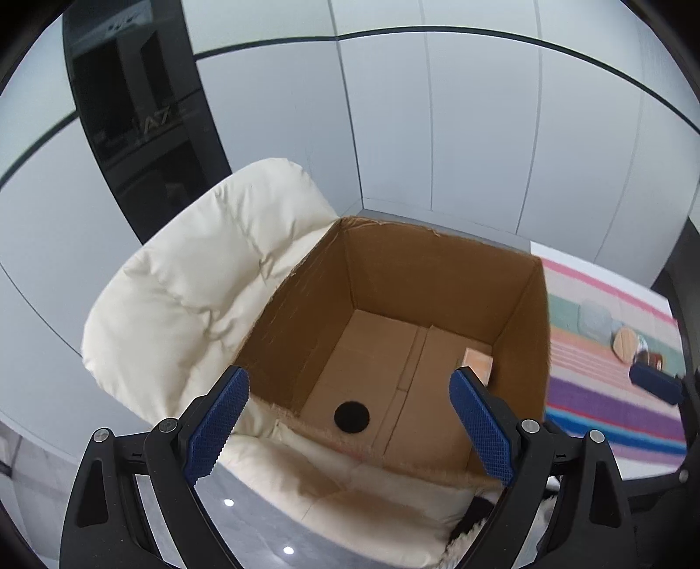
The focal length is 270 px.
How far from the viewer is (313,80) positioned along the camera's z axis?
2.830 feet

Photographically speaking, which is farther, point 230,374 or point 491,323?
point 491,323

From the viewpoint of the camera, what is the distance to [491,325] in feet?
1.34

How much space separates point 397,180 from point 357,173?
23.8 centimetres

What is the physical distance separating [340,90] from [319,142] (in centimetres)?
31.8

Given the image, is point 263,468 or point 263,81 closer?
point 263,468

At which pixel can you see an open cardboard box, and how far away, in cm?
[438, 280], 39.2 cm

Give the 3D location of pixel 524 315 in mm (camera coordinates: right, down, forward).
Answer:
(239, 28, 310)

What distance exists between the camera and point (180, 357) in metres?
0.31

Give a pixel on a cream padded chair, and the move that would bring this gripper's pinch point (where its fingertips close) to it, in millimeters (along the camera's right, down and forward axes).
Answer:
(188,298), offset (-235, -30, 217)

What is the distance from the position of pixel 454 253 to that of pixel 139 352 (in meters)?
0.43

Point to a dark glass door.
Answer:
[145,127]

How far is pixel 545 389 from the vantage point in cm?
18.6

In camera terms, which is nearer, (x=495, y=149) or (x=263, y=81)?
(x=263, y=81)

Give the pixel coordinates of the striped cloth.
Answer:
[613,377]

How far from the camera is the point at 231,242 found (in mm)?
404

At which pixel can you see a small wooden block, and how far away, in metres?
(478,363), 0.382 metres

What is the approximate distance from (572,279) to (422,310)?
392 millimetres

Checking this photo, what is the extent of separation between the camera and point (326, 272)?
39.7 cm

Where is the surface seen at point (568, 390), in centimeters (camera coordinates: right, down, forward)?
(36.6, 15.9, 31.9)

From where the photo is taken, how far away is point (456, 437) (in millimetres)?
350

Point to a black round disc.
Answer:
(351, 417)

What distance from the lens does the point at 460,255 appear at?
341mm
